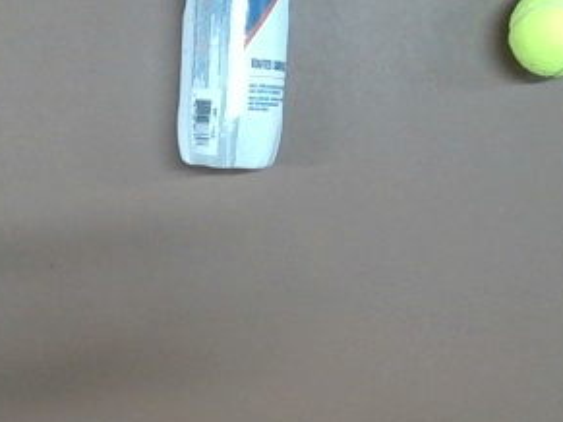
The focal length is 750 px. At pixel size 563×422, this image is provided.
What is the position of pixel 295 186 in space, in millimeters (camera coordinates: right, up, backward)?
(9, 18, -600)

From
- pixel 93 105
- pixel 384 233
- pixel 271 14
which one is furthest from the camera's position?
pixel 384 233

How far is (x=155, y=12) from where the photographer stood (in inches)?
22.50

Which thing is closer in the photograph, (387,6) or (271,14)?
(271,14)

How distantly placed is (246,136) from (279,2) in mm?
91

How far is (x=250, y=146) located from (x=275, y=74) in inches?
2.03

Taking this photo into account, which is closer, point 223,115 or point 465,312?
point 223,115

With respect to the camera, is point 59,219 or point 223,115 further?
point 59,219

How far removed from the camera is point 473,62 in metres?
0.600

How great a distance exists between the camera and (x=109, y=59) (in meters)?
0.572

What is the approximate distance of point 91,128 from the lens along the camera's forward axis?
57.6cm

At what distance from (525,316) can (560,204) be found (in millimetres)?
94

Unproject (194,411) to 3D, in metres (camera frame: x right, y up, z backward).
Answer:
(-0.073, -0.169, -0.615)

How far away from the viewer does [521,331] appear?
63.5 cm

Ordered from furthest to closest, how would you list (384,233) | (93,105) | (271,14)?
(384,233) > (93,105) > (271,14)

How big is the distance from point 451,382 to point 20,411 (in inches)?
14.35

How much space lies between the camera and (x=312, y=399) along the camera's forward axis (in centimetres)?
62.5

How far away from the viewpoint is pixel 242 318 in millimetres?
609

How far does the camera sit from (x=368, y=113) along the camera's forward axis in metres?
0.598

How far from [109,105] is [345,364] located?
0.929ft

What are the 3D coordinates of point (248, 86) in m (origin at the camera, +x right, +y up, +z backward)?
(-0.023, 0.083, -0.519)

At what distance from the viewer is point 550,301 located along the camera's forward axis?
24.92 inches

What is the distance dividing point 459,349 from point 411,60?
9.26 inches
